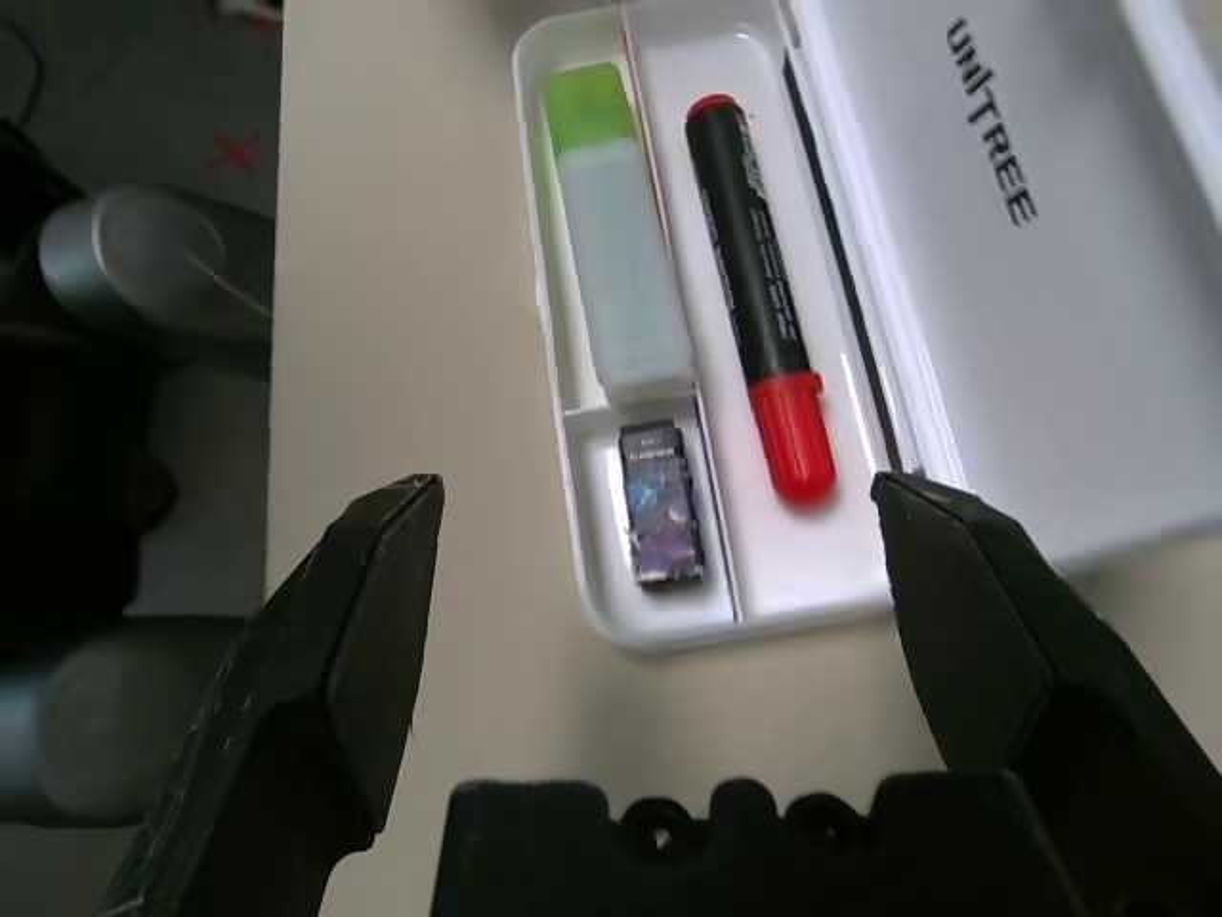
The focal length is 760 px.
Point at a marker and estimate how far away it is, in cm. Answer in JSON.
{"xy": [783, 383], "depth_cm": 19.1}
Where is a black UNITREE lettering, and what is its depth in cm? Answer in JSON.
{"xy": [978, 75], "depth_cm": 16.7}
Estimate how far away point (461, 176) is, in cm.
24.2
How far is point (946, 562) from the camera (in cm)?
10.0
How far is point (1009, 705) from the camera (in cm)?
8.3
